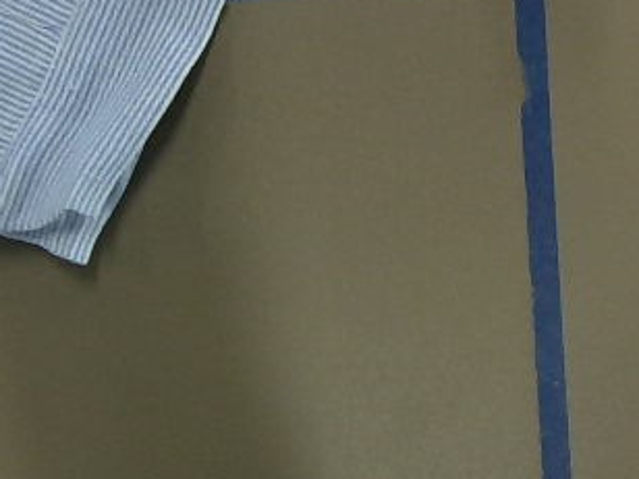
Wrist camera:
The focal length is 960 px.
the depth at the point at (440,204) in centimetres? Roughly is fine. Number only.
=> 32
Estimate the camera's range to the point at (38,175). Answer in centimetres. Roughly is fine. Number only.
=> 31
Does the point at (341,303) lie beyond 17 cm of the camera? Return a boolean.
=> true
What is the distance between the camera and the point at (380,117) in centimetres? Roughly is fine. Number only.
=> 32
